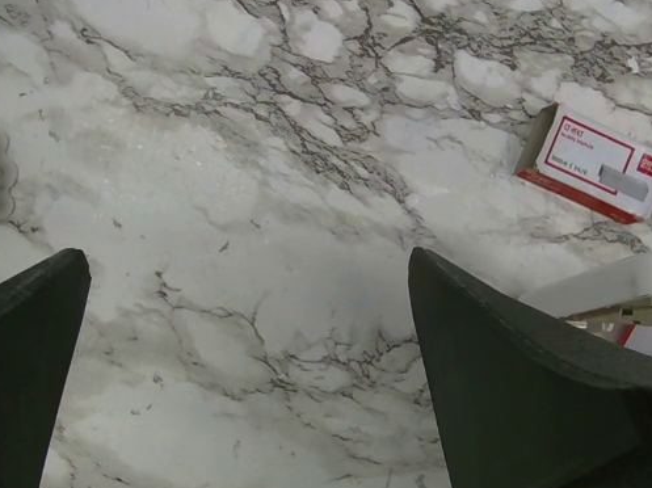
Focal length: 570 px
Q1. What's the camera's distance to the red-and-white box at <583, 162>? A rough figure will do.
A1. 29 cm

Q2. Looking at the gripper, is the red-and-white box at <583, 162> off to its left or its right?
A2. right

